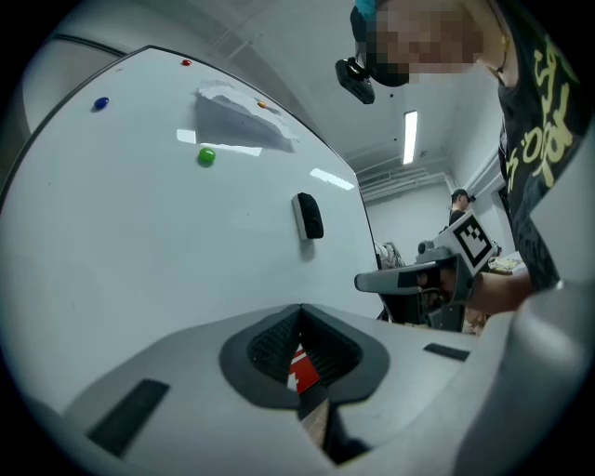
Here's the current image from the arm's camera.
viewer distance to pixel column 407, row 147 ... 2037mm.
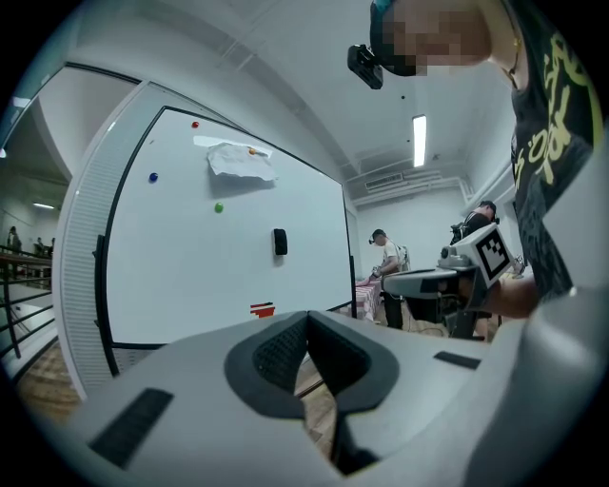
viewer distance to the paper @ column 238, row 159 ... 535mm.
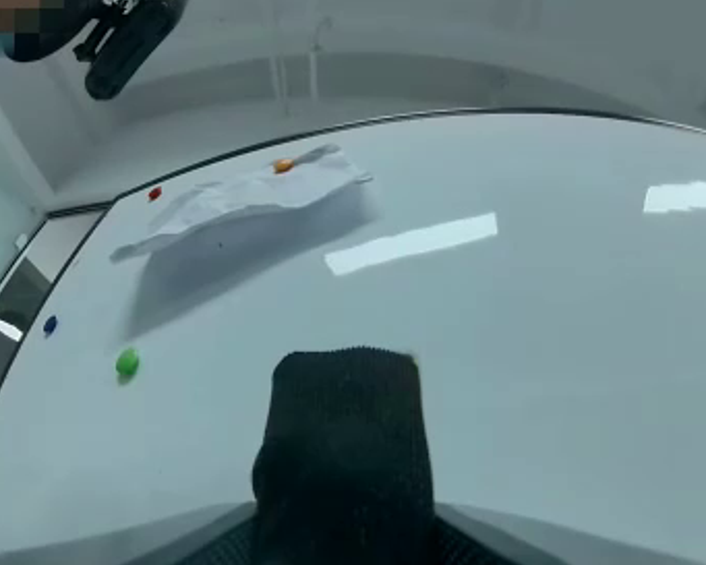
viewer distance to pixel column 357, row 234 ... 316mm.
